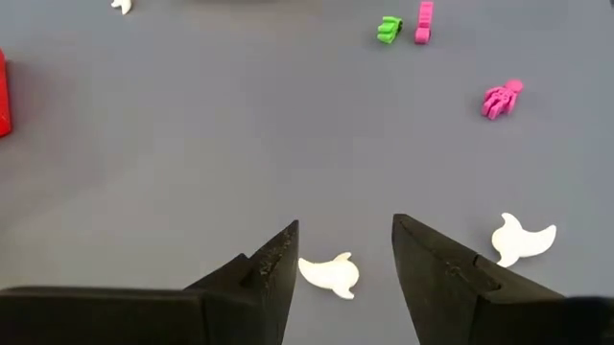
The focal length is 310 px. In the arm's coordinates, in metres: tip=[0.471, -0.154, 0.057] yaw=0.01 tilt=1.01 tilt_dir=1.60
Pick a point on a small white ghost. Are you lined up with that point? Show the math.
Small white ghost: pixel (519, 243)
Going straight down, the gripper lands at: (334, 278)
Offset right in the image: about 0.091 m
Offset up in the image: about 0.015 m
Image right, in the arm's axes = (cos(yaw), sin(yaw)) = (cos(0.01), sin(0.01)) = (1.000, 0.010)
Image up, in the arm's axes = (-sin(yaw), cos(yaw)) = (-0.010, 1.000)
Move = offset right * image right + offset up * image up = 0.091 * (1.000, 0.010) + 0.015 * (-0.010, 1.000) = (0.091, 0.016) m
Goal = tip + move = (0.471, -0.154) + (0.091, 0.016) = (0.562, -0.138) m
Distance to move = sqrt(0.091^2 + 0.016^2) = 0.092 m
Lined up (within 0.02 m)? 0.092 >= 0.02, so no
